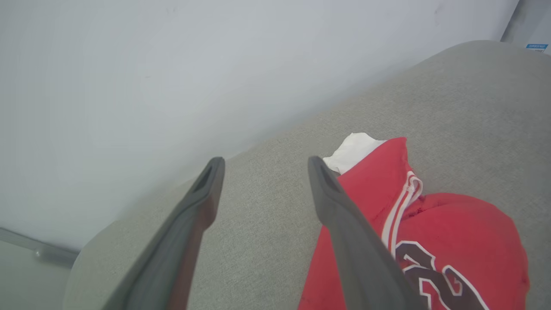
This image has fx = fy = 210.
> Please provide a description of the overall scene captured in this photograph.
Two dark gripper fingers extend into the view above a grey, fabric-like surface with a rounded edge. A red item of fabric with white stripes and dark, white-outlined markings lies on that surface towards the lower right. A plain, pale wall or panel fills much of the upper left.
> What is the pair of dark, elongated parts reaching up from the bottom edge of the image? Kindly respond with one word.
Gripper
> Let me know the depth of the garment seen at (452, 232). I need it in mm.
The garment seen at (452, 232) is at a depth of 206 mm.
